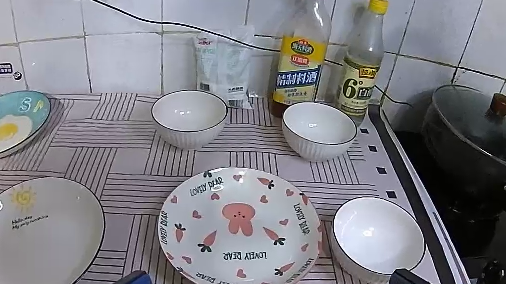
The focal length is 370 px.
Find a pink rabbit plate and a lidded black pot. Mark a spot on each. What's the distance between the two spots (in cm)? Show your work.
Pink rabbit plate: at (240, 231), depth ≈ 47.2 cm
Lidded black pot: at (485, 145), depth ≈ 56.4 cm
Difference in the image plane ≈ 43.6 cm
Depth difference = 56.4 - 47.2 = 9.2 cm
Straight-line distance = √(difference in the image plane² + depth difference²) = √(43.6² + 9.2²) = 44.6 cm
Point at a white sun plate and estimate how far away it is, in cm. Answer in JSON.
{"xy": [35, 239], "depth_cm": 41.8}
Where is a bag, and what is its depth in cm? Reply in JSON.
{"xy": [226, 66], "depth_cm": 61.9}
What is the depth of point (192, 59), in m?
0.656
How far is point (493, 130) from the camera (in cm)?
57.4
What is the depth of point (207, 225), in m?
0.470
